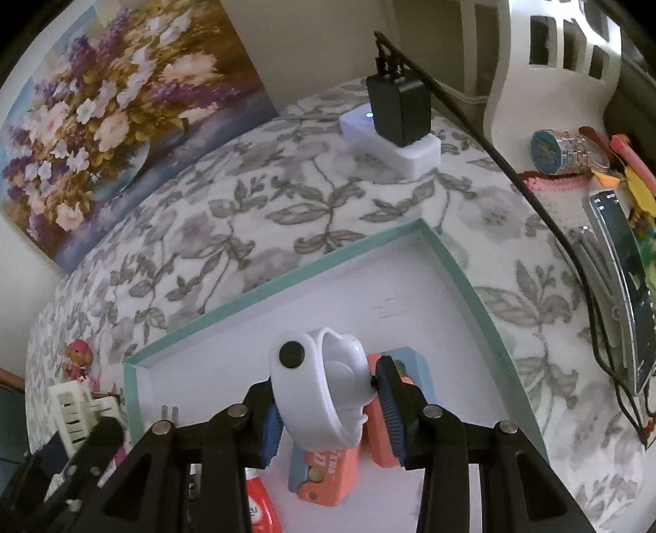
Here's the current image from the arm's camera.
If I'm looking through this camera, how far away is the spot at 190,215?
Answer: Roughly 30.2 centimeters.
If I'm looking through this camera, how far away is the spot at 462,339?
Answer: Roughly 15.4 centimeters.
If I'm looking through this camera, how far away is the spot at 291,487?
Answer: Roughly 11.7 centimeters.
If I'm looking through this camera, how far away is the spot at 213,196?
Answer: Roughly 30.5 centimeters.
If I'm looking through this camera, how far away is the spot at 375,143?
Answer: Roughly 24.3 centimeters.
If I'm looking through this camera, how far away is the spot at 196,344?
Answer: Roughly 20.4 centimeters.
